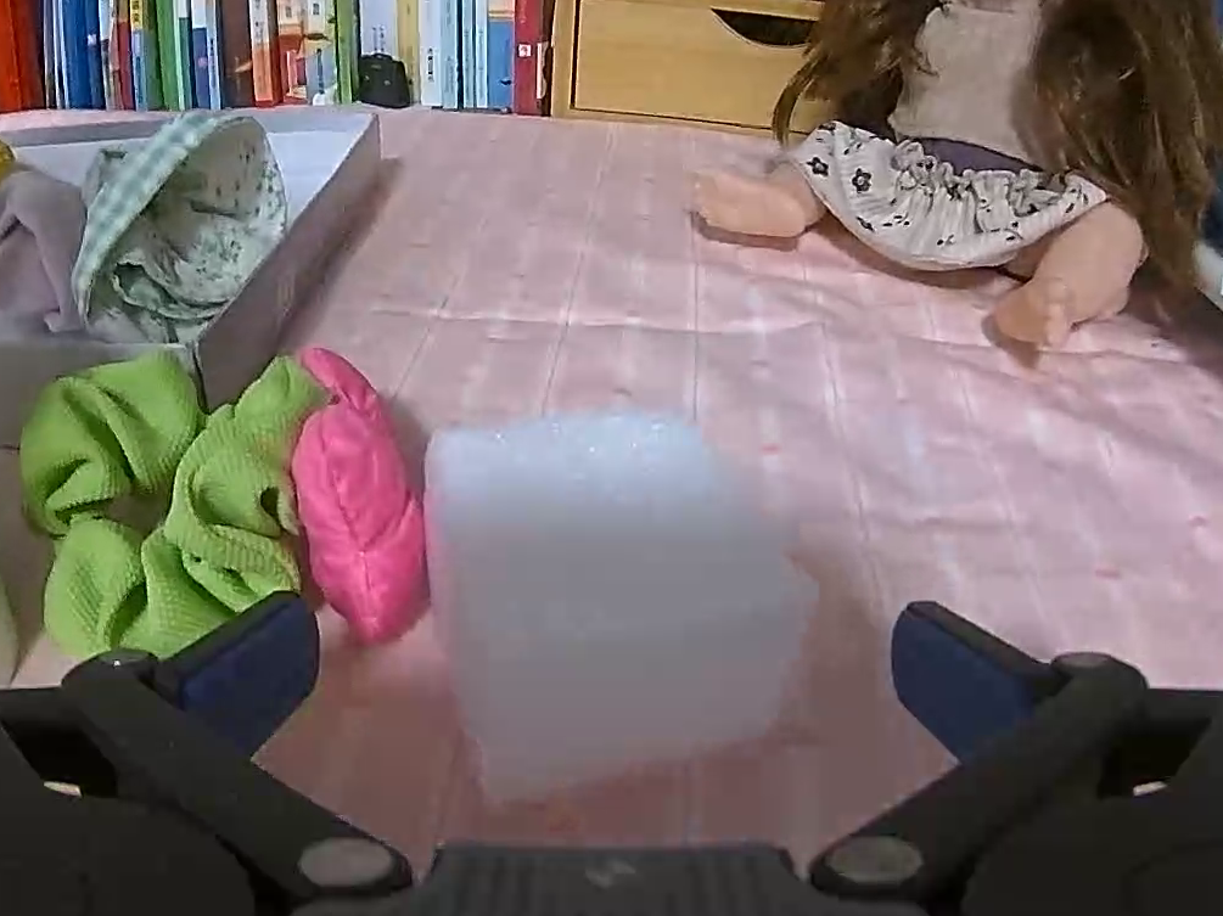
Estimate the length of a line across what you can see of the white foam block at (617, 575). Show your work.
Physical span ≈ 6.8 cm
Opposite edges: (585, 412), (656, 766)
Apparent span = sqrt((656 - 585)^2 + (766 - 412)^2) = 361 px
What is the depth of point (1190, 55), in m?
0.27
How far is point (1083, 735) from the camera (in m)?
0.07
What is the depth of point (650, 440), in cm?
17.0
